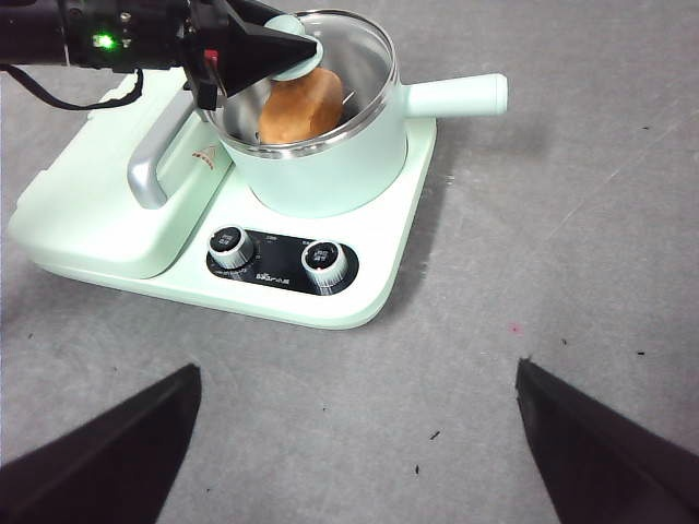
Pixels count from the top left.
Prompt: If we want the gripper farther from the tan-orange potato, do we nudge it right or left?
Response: Right.

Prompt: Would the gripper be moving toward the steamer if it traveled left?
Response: Yes.

